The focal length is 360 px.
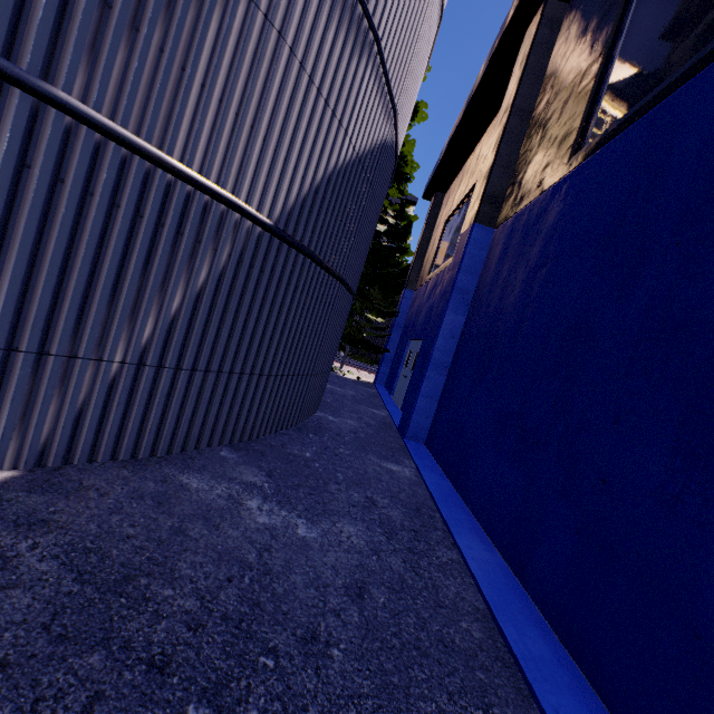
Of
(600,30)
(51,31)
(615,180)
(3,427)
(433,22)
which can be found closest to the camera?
(51,31)

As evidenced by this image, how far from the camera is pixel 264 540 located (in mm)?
2979

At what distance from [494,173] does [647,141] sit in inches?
178

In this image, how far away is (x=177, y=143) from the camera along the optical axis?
315cm

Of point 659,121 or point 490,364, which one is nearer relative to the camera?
point 659,121

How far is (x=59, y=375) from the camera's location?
2.93 meters

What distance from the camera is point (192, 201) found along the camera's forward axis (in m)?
3.38

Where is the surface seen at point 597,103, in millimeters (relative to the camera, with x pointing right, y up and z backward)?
(3480, 3674, -5168)

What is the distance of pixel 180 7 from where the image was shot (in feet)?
9.50

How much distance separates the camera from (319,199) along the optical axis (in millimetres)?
4891

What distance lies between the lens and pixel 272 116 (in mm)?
3816

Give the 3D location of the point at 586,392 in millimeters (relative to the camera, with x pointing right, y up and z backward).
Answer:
(2175, -333, -3387)

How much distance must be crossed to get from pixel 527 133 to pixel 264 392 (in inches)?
305

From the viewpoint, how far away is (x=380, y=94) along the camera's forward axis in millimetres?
5605

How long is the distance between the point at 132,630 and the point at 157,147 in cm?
347

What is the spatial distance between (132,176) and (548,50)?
9177mm

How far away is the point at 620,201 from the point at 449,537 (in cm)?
410

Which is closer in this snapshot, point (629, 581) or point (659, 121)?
point (629, 581)

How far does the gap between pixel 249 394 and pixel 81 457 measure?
1.93m

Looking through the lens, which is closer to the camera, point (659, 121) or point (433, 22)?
point (659, 121)

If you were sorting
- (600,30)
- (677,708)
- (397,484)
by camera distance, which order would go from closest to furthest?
(677,708) → (397,484) → (600,30)

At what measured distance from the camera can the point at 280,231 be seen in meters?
4.38

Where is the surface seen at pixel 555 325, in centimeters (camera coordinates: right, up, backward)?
(237, 38, -428)
